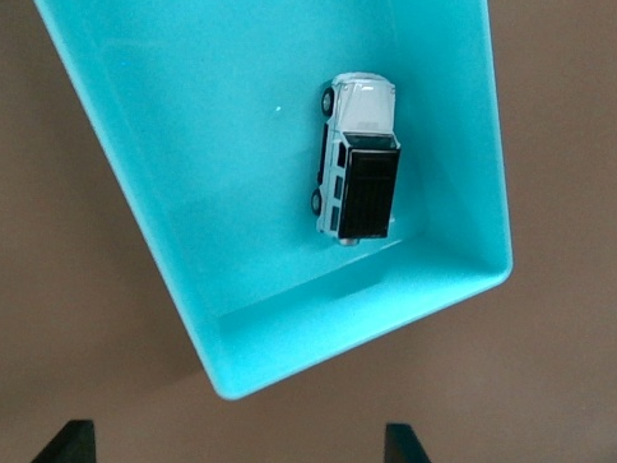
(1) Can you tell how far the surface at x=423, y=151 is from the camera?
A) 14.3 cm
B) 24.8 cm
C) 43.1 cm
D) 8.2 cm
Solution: C) 43.1 cm
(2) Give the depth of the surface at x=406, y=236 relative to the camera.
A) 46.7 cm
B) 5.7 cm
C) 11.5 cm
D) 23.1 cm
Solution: A) 46.7 cm
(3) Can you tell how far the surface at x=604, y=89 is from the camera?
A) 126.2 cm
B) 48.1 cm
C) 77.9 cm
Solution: B) 48.1 cm
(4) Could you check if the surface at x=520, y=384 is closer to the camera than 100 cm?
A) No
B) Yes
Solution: B) Yes
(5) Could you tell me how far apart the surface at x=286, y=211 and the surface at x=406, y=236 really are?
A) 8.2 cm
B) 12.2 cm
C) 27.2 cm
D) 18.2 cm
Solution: B) 12.2 cm
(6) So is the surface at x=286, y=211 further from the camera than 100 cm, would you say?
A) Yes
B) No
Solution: B) No
